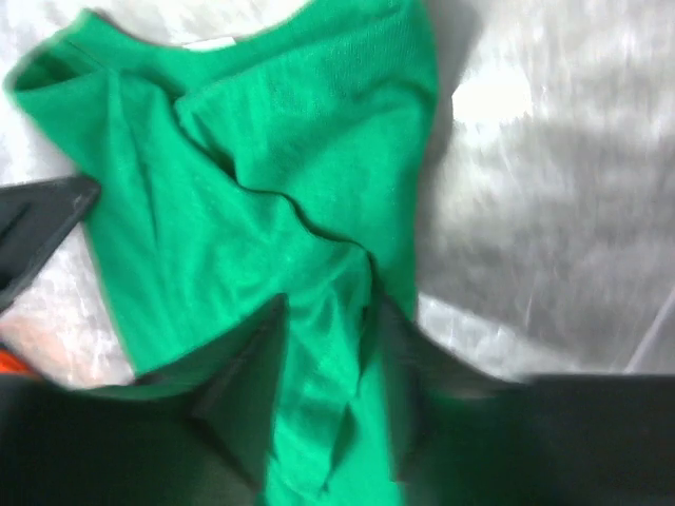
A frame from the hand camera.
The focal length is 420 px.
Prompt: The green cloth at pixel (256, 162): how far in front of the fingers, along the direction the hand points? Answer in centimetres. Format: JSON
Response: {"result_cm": 5.5}

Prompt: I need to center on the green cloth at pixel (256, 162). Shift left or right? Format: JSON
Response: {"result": "left"}

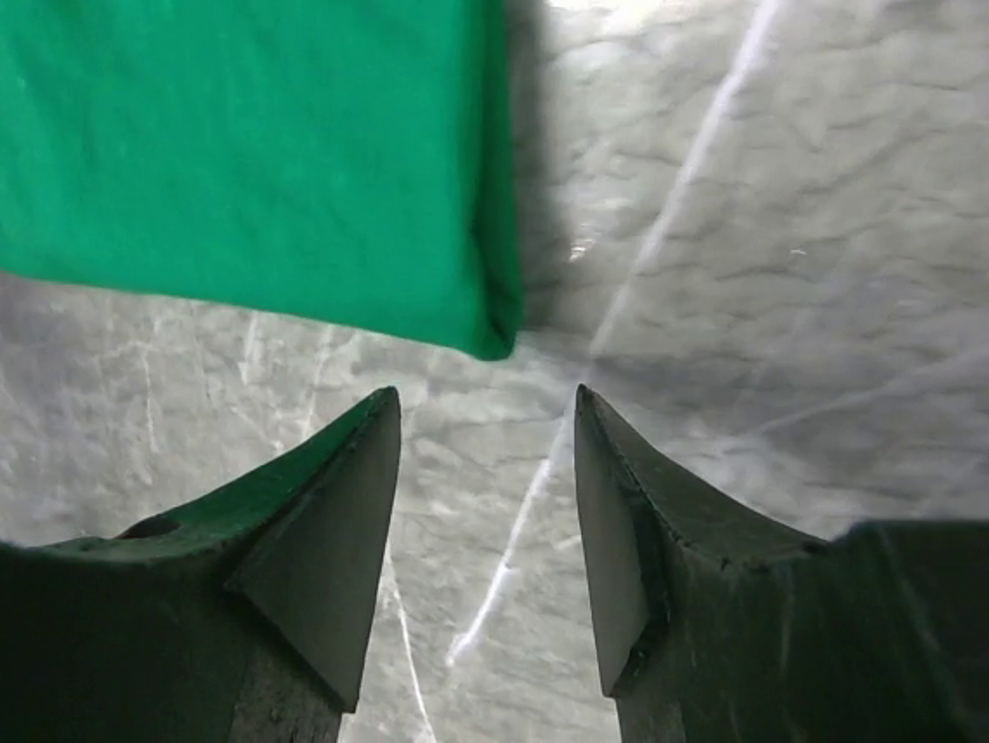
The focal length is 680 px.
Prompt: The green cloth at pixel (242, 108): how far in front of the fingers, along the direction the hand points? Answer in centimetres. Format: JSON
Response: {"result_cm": 6.8}

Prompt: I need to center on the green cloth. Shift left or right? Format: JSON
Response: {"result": "left"}

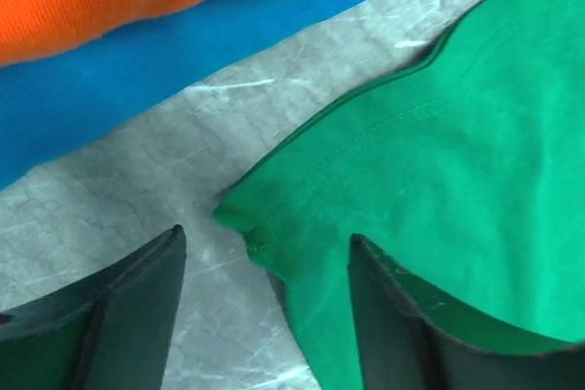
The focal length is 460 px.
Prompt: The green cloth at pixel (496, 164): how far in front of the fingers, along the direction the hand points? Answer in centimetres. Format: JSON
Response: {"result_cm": 5.4}

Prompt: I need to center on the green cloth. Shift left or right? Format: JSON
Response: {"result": "right"}

